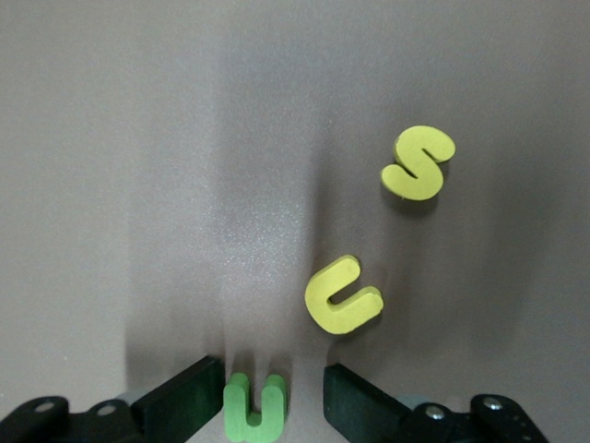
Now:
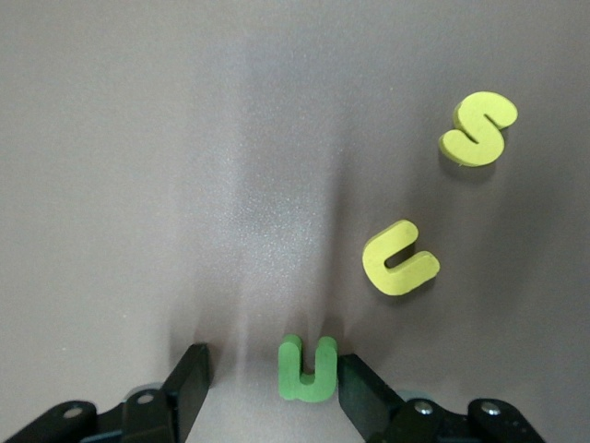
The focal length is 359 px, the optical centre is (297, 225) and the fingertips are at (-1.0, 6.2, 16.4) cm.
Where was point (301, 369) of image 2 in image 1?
[249, 410]
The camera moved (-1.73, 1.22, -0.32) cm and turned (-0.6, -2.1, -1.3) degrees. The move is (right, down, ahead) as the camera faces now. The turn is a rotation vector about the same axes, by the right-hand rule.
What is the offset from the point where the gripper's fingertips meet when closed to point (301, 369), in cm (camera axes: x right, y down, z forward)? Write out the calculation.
In image 1: (249, 410)
Lens distortion: small
With the camera's turn undone = (249, 410) rotated by (0.6, 2.1, 1.3) degrees = (258, 403)
Parallax in x = 258 − 301 = -43 px
Pixels from centre = 258 − 297 = -39 px
Depth = (focal length × move right − pixels from centre × move ahead) / parallax = (359 × (-1.73) − (-39) × (-0.32)) / (-43) = (-621.07 − 12.48) / (-43) = -633.55 / (-43) = 14.7 cm
Right of the camera = (x − centre x) × depth / focal length = (301 − 297) × 14.7 / 359 = 0.2 cm
Down from the camera = (y − centre y) × depth / focal length = (369 − 225) × 14.7 / 359 = 5.9 cm
From the fingertips = (right, down, depth) − fingertips = (0.2, 5.9, 14.7) − (-1.0, 6.2, 16.4) = (1.2, -0.3, -1.7) cm
Between the fingers? yes
